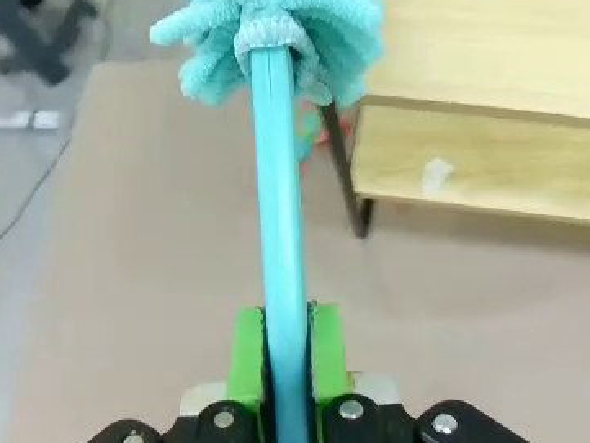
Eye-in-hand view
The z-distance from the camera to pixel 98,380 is 25.4 in.
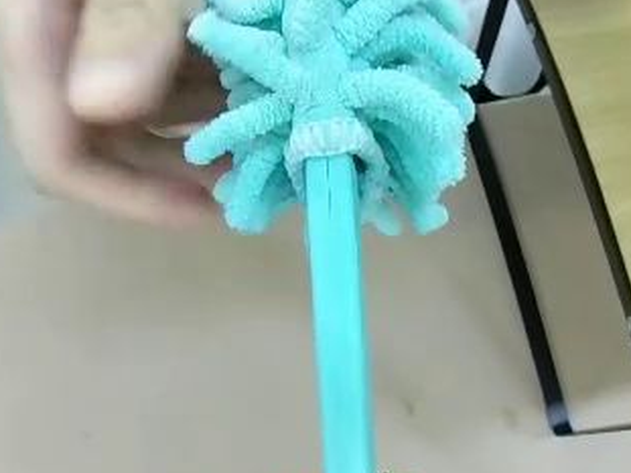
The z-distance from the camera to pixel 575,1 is 11.4 in.
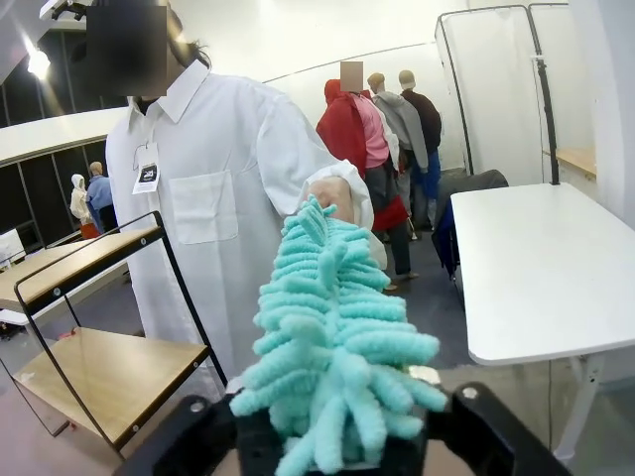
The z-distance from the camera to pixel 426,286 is 101.9 in.
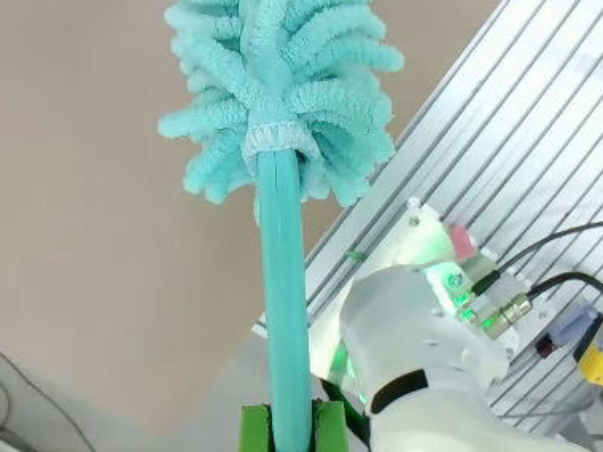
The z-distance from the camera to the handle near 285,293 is 5.1 in.
